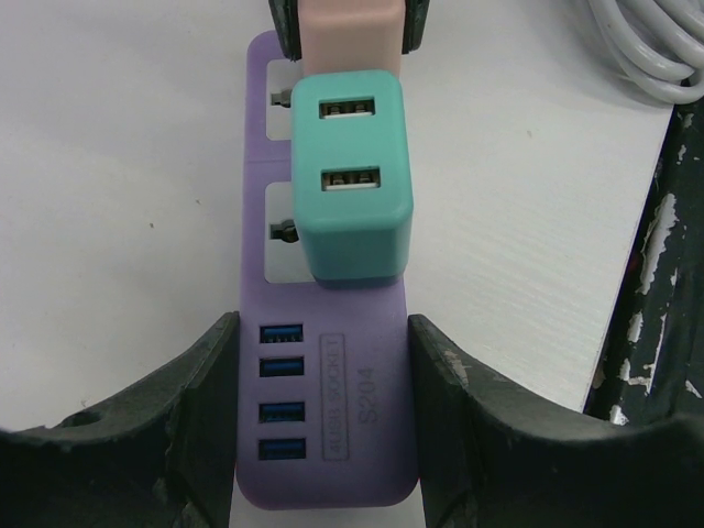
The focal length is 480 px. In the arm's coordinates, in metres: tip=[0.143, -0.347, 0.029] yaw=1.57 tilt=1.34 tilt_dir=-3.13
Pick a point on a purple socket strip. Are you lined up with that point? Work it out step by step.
Purple socket strip: pixel (353, 470)
Spot straight below the gripper: (330, 325)
Gap right in the picture ≈ 0.006 m
Gap up in the picture ≈ -0.043 m
Picture right, in the arm's axes = (cos(yaw), sin(yaw)) = (cos(1.57), sin(1.57)) = (0.001, 1.000)
Picture up, in the arm's axes = (-sin(yaw), cos(yaw)) = (-1.000, 0.001)
Move = gap right * picture right + gap up * picture up = 0.006 * (0.001, 1.000) + (-0.043) * (-1.000, 0.001) = (0.043, 0.006) m
New position = tip + move = (0.143, -0.347) + (0.043, 0.006) = (0.186, -0.341) m
Distance to move = sqrt(0.043^2 + 0.006^2) = 0.043 m
Lined up (within 0.02 m)? 0.043 >= 0.02, so no
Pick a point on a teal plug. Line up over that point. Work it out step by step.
Teal plug: pixel (353, 187)
Spot straight below the gripper: (330, 325)
Gap right in the picture ≈ 0.008 m
Gap up in the picture ≈ 0.010 m
Picture right, in the arm's axes = (cos(yaw), sin(yaw)) = (cos(1.57), sin(1.57)) = (0.001, 1.000)
Picture up, in the arm's axes = (-sin(yaw), cos(yaw)) = (-1.000, 0.001)
Move = gap right * picture right + gap up * picture up = 0.008 * (0.001, 1.000) + 0.010 * (-1.000, 0.001) = (-0.010, 0.008) m
New position = tip + move = (0.143, -0.347) + (-0.010, 0.008) = (0.133, -0.339) m
Distance to move = sqrt((-0.010)^2 + 0.008^2) = 0.013 m
Already lined up (within 0.02 m)? 0.013 < 0.02, so yes
